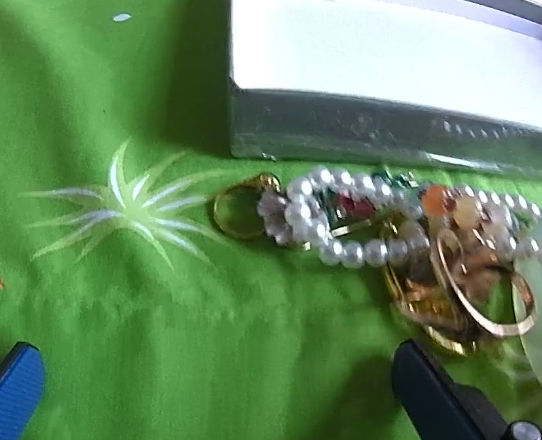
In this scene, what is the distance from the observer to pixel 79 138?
15.2 cm

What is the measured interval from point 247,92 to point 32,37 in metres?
0.154

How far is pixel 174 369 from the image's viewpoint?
108mm

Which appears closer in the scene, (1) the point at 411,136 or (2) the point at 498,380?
(2) the point at 498,380

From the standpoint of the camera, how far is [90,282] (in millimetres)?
120

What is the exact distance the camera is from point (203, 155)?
15.7cm

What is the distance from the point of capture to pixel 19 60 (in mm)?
184

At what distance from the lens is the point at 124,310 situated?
0.116 meters

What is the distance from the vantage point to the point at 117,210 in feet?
0.440

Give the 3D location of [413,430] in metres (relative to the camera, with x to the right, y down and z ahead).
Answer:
(0.042, 0.059, 0.104)

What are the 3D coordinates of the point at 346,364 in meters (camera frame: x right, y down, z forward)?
(0.023, 0.041, 0.115)

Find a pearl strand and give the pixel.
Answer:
(329, 218)

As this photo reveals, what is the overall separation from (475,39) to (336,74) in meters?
0.132

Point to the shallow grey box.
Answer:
[424,137]

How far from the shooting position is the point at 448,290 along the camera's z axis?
0.114 meters

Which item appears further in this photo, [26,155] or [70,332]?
[26,155]

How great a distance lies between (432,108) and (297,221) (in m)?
0.066

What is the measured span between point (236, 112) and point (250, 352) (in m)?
0.078
